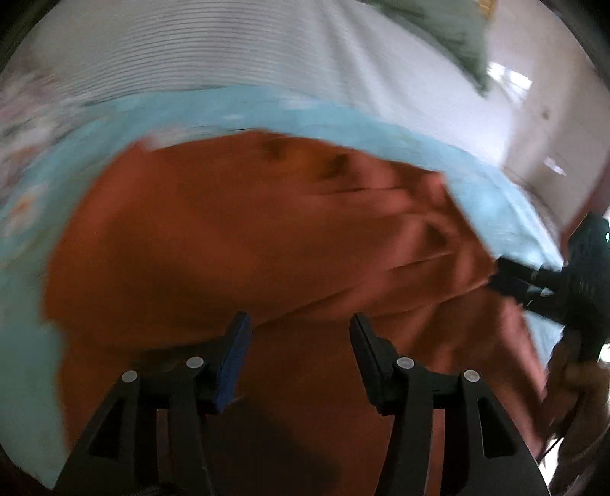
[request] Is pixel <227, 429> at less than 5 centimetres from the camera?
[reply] no
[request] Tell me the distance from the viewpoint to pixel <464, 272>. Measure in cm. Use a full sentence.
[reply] Along the camera's viewing axis, pixel <464, 272> is 22.8 centimetres out.
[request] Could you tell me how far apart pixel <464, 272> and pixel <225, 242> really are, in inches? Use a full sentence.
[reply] Pixel <464, 272> and pixel <225, 242> sit about 10.3 inches from each other.
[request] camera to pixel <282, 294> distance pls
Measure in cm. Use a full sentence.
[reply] The estimated depth of pixel <282, 294> from the camera is 17.4 centimetres.
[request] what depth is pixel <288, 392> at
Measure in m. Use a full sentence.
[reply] In camera coordinates, pixel <288, 392> has a depth of 0.134 metres.
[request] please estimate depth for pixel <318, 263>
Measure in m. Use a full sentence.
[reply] The camera sees pixel <318, 263> at a depth of 0.198 metres.
